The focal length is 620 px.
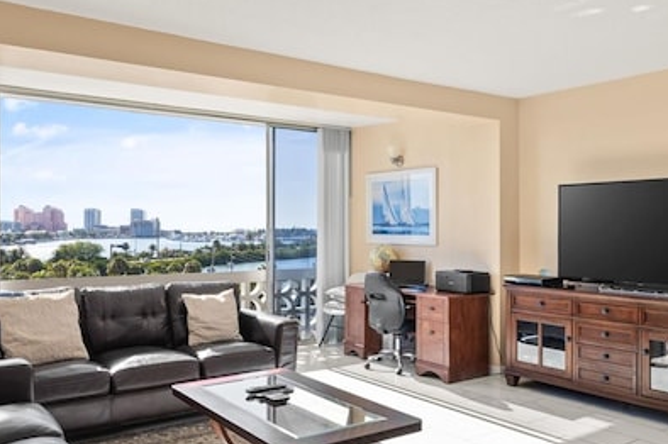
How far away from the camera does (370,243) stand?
7.07 meters

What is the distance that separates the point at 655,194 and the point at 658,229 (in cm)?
25

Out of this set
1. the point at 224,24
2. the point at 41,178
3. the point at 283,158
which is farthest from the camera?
the point at 283,158

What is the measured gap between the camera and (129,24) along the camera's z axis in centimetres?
360

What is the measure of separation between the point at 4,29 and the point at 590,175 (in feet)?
14.2

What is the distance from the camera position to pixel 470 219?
5.94m

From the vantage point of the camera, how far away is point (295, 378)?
3.60 m

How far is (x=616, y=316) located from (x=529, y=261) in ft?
4.04

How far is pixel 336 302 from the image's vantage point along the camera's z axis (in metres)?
6.85

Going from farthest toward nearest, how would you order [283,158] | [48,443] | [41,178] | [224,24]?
[283,158] > [41,178] > [224,24] > [48,443]

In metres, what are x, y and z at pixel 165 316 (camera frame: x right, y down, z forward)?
(-1.30, 0.73, 4.76)

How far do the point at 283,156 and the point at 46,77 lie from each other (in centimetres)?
277

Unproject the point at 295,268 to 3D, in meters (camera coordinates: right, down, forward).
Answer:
(-0.43, 0.53, 6.99)

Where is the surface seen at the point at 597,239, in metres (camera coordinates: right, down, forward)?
(2.02, 0.14, 4.80)

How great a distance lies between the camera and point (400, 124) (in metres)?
6.73

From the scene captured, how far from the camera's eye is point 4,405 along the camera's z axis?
10.3 ft

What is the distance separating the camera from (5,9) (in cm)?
324

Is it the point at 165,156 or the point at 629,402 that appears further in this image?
the point at 165,156

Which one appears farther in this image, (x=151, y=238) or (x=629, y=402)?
(x=151, y=238)

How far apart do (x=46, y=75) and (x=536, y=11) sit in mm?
3488

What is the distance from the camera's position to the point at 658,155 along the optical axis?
15.4 ft

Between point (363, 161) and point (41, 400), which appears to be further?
point (363, 161)

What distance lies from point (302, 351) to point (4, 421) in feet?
13.3
